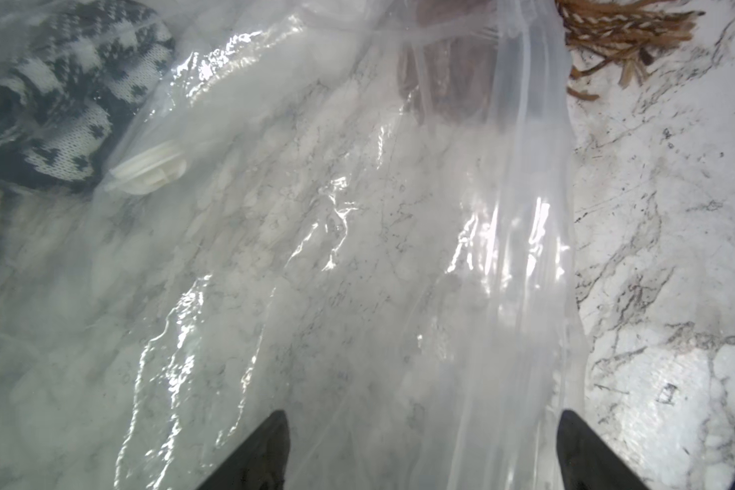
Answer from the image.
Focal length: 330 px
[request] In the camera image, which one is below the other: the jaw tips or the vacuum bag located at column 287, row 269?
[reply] the jaw tips
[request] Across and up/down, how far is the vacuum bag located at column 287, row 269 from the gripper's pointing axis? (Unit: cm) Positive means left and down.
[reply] [7.9, 2.5]
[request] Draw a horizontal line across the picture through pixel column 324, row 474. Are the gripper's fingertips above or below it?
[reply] above
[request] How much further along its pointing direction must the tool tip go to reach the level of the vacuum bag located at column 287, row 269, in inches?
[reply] 4.6
